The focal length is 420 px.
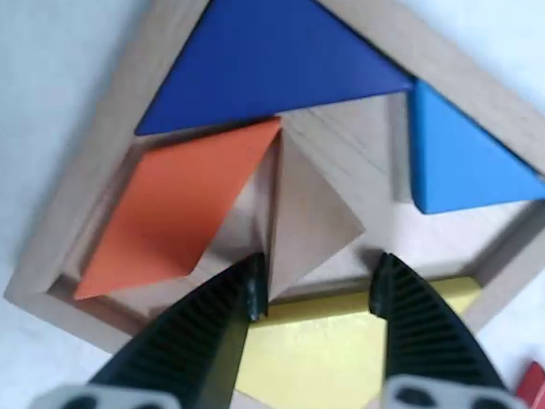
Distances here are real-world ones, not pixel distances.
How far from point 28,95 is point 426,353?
11.5cm

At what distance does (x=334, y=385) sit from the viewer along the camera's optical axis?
0.135 meters

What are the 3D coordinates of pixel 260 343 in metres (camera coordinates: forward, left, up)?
(0.129, 0.004, -0.042)

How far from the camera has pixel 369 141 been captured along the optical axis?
0.376 feet

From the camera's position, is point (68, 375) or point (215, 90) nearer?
point (215, 90)

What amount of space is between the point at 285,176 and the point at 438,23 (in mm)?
54

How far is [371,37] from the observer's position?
0.336ft

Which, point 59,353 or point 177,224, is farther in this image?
point 59,353

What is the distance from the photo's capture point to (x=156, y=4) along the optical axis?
0.321 feet

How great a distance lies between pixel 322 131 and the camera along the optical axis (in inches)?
4.47

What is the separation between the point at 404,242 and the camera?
0.411ft

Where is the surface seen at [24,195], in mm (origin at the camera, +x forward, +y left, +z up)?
(123, 70, 3)

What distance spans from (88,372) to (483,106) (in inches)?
5.65

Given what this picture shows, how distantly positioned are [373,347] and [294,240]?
0.043 m

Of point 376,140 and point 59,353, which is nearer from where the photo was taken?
point 376,140

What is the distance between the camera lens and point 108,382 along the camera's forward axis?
0.081 metres

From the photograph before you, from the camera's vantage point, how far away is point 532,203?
11.9 centimetres

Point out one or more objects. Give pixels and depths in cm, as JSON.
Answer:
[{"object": "plain wood triangle", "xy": [305, 221], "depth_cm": 11.7}, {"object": "dark blue triangle", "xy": [268, 57], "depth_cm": 10.1}, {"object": "orange parallelogram", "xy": [178, 203], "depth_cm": 11.4}, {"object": "light blue triangle", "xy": [460, 161], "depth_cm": 10.7}, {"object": "yellow triangle", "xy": [305, 353], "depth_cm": 13.0}, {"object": "square wooden tray", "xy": [80, 230], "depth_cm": 12.0}]
